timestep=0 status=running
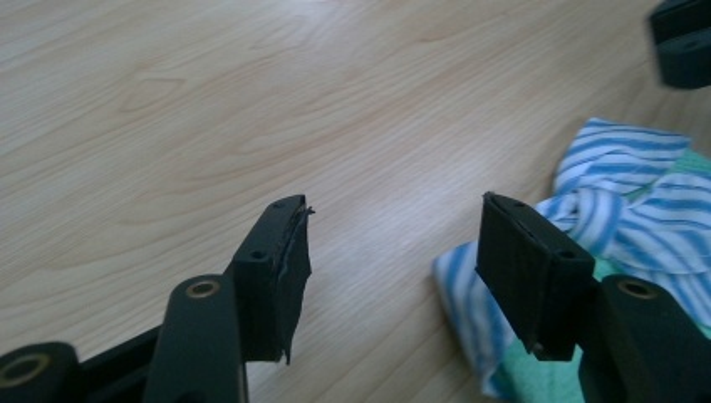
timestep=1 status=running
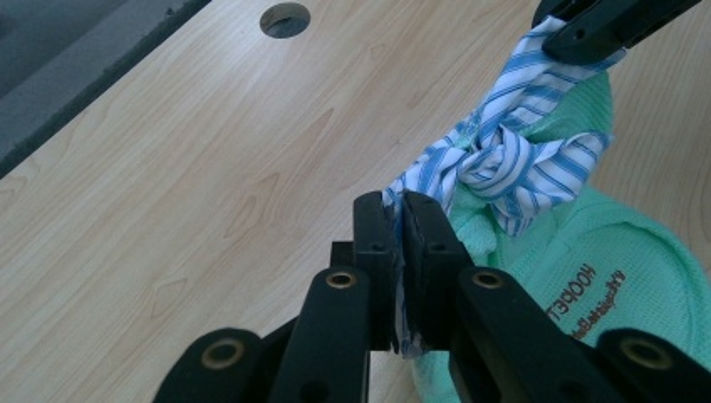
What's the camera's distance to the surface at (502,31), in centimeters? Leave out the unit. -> 32.3
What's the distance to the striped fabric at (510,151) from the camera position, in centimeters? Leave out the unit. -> 10.1
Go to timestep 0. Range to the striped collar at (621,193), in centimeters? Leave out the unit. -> 15.0
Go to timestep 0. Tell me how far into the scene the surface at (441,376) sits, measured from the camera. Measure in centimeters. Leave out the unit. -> 13.1
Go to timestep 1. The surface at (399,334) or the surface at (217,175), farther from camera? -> surface at (217,175)
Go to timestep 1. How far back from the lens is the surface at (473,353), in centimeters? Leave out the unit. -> 6.8
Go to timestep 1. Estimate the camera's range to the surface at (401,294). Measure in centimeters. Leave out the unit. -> 9.1
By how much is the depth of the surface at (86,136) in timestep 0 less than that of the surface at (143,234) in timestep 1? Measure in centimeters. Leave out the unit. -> 10.3
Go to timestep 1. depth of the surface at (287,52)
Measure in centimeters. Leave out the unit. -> 32.7
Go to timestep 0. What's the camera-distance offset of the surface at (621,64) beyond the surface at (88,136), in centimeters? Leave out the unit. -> 4.1
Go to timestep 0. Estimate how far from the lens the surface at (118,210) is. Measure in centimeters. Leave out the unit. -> 14.7
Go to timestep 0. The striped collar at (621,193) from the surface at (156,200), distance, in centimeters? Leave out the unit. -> 19.3
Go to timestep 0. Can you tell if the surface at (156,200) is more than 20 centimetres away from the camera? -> no
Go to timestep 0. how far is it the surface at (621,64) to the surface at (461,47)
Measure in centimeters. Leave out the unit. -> 9.1
